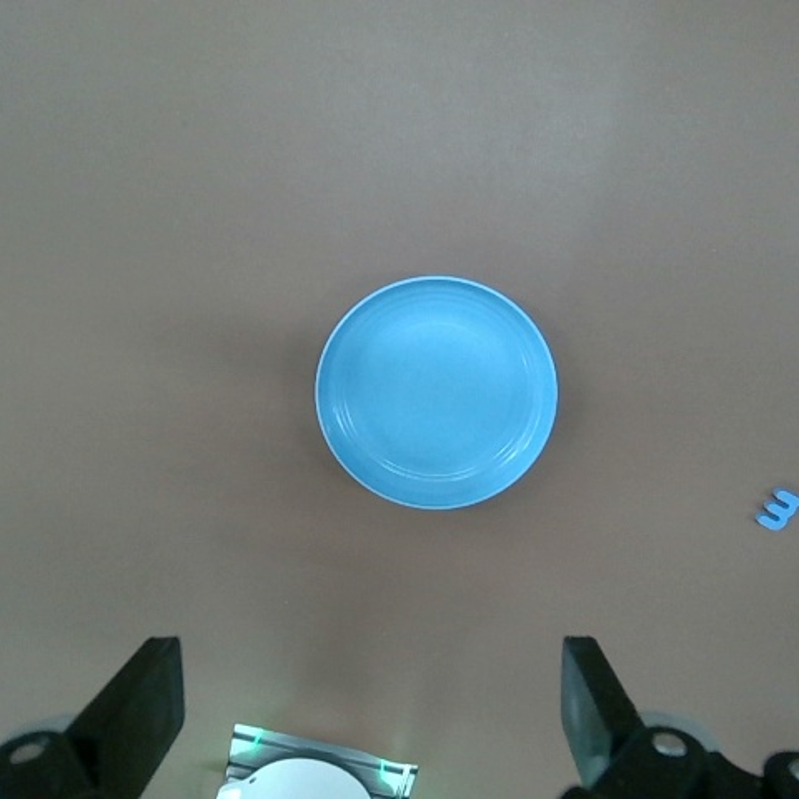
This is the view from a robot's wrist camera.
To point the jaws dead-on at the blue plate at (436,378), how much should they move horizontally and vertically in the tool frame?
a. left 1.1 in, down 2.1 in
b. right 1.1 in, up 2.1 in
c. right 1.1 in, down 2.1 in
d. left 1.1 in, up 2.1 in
b. right 1.1 in, up 2.1 in
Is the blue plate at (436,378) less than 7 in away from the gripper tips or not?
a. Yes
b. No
b. No
